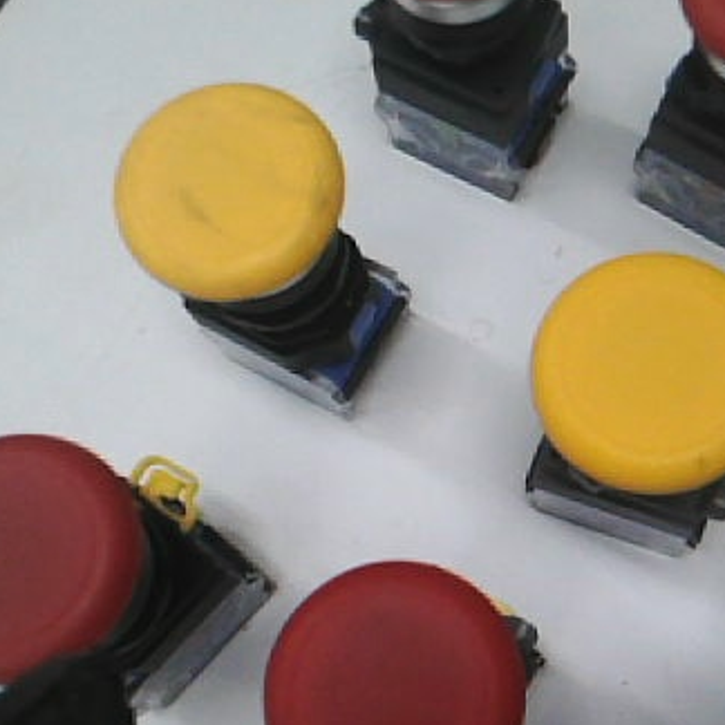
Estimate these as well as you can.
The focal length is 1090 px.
Input: Answer true or false: the red button at pixel (397, 670) is to the right of the yellow button at pixel (229, 177).
Output: True.
Input: Would shifting the yellow button at pixel (229, 177) to the right, in the camera's view, reduce its clearance from the red button at pixel (397, 670)?
Output: Yes.
Input: If you scatter-plot the objects' pixel coordinates on matplotlib's default y-up axes without inverting them, which of the yellow button at pixel (229, 177) or the red button at pixel (397, 670) is plotted lower?
Output: The yellow button.
